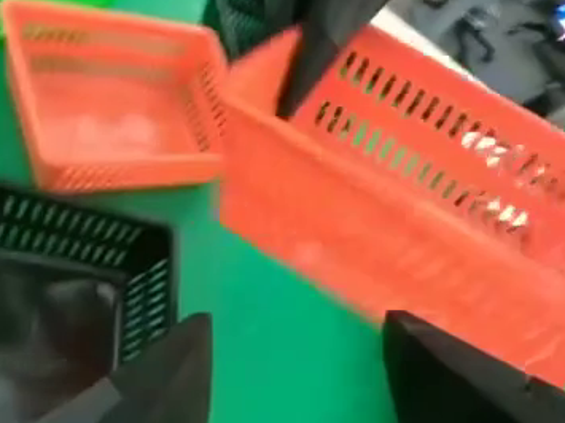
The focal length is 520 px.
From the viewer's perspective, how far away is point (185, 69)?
0.413m

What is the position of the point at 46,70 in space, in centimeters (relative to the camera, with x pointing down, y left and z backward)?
(-9.6, 16.1, -34.6)

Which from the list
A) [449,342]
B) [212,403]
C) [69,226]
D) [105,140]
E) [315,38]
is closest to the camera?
[449,342]

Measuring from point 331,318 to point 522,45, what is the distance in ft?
11.899

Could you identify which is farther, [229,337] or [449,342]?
[229,337]

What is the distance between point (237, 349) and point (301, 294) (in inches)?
3.04

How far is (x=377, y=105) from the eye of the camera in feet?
0.738

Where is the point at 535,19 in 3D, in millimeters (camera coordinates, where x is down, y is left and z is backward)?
(-1233, -1627, -3518)

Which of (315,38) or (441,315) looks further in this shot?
(315,38)

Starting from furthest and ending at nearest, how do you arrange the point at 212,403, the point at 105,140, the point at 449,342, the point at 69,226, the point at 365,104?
the point at 105,140
the point at 212,403
the point at 69,226
the point at 365,104
the point at 449,342

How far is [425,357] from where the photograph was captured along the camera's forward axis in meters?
0.086

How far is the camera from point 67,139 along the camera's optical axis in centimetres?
34.1

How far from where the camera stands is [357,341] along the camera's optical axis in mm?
407

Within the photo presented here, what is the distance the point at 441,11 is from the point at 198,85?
2728 mm

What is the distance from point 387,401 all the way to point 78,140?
0.977 feet

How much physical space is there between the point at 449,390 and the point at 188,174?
29.7cm

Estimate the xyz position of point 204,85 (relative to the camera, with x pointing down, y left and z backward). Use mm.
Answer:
(-99, 62, -409)

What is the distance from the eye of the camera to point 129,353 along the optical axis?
284 mm

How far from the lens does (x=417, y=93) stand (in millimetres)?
218

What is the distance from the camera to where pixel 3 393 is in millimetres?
246

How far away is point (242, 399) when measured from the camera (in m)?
0.324

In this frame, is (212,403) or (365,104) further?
(212,403)

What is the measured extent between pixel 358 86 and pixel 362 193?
9.7 centimetres
